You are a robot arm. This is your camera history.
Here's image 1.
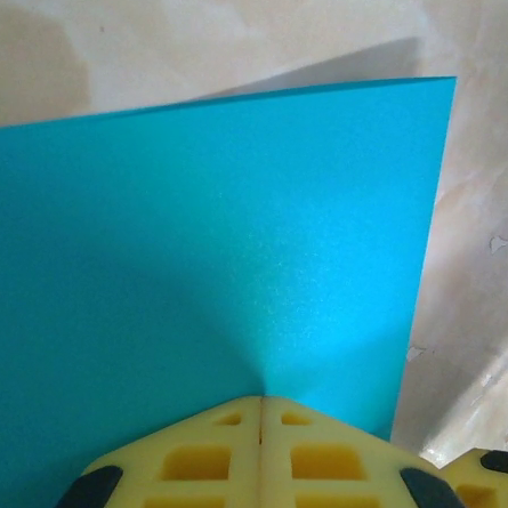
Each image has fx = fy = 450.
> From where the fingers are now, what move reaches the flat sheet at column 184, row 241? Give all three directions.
Left: 11 millimeters; up: 44 millimeters; back: 8 millimeters.
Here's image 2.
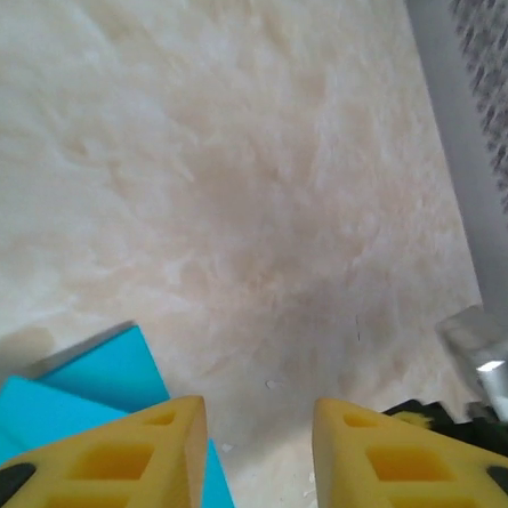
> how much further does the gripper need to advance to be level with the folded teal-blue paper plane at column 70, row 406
Approximately 66 millimeters.
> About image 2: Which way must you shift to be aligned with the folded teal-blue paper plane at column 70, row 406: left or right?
Left.
